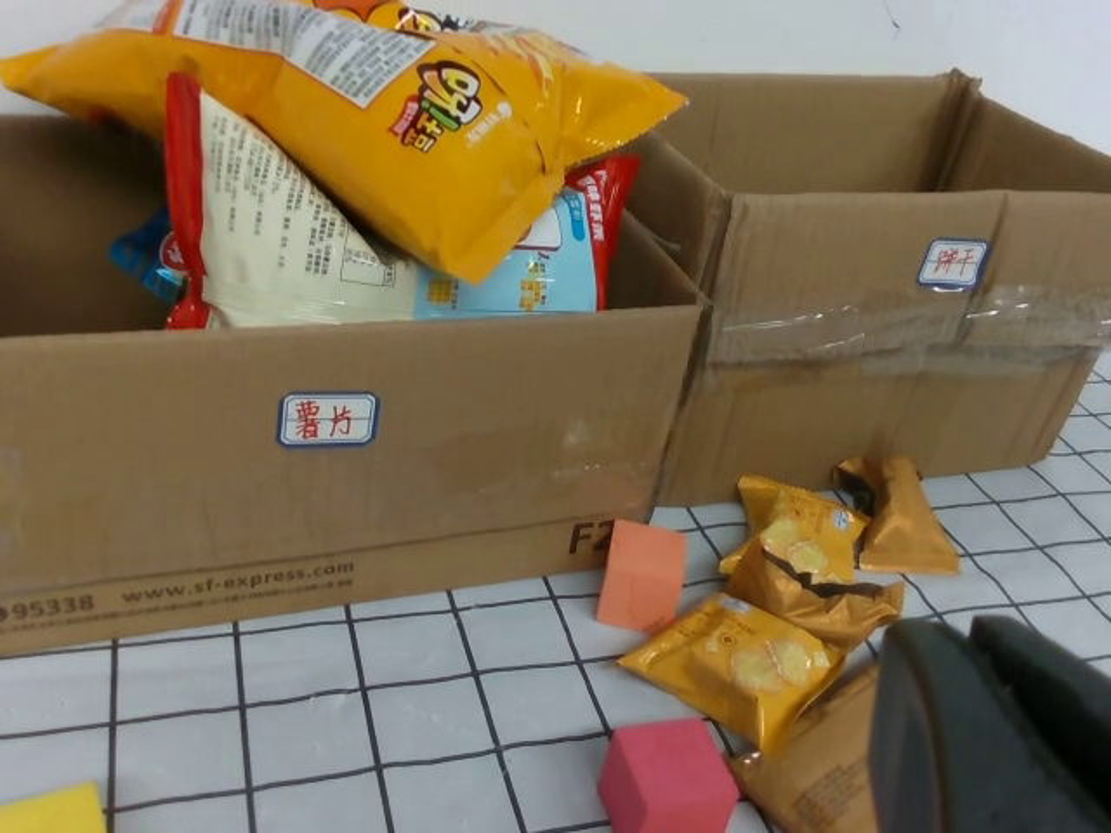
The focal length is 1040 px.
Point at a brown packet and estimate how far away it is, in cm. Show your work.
Position in the image: (905, 538)
Edge pixels: (879, 460), (911, 572)
Apparent size = sqrt((911 - 879)**2 + (572 - 460)**2) = 116 px
Physical size ~ 6.5 cm
Depth = focal length * physical size / apparent size = 1040 * 6.5 / 116 = 58.3 cm
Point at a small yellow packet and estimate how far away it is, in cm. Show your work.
Position in the image: (808, 530)
Edge pixels: (750, 527), (852, 549)
Apparent size = sqrt((852 - 750)**2 + (549 - 527)**2) = 104 px
Physical size ~ 5.3 cm
Depth = focal length * physical size / apparent size = 1040 * 5.3 / 104 = 53.0 cm
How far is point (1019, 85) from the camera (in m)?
0.73
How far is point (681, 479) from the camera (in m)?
0.57
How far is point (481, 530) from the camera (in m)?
0.49
